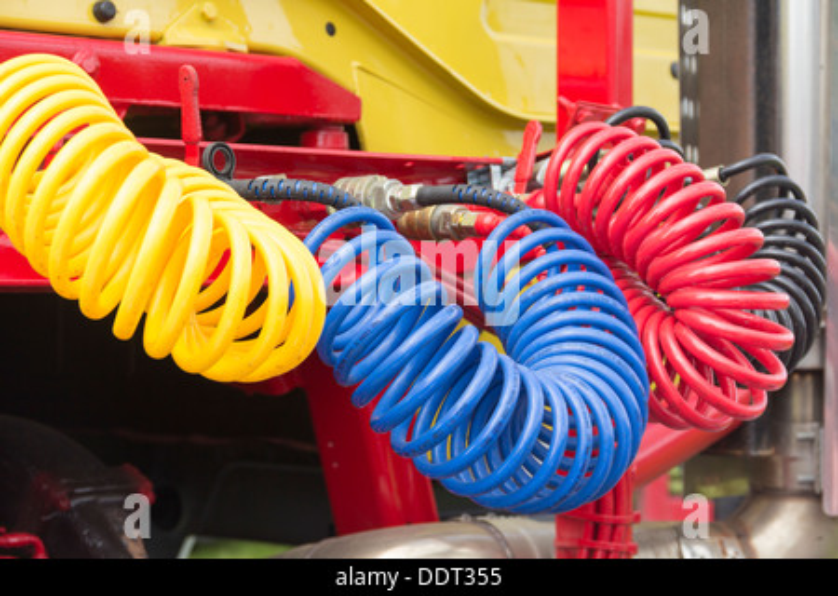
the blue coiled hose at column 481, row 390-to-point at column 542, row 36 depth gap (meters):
0.78
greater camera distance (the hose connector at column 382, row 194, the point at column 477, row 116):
point at column 477, row 116
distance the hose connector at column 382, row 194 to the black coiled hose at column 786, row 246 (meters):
0.40
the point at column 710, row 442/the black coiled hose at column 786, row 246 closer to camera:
black coiled hose at column 786, row 246
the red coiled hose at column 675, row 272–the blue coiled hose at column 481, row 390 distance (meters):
0.30
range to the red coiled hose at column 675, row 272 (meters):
1.60
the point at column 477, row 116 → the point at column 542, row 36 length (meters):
0.15
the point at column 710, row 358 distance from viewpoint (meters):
1.56
